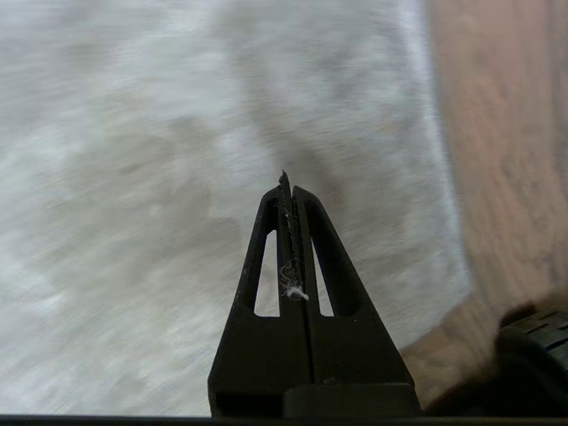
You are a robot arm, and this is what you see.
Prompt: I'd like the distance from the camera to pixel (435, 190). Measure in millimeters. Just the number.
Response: 336

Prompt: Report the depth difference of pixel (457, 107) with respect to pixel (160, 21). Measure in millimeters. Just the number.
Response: 96

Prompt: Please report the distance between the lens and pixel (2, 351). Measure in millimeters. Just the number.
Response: 290

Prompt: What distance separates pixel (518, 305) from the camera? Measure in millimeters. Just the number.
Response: 458

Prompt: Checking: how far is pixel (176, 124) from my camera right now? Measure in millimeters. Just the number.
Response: 247

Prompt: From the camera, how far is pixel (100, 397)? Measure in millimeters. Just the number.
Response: 339

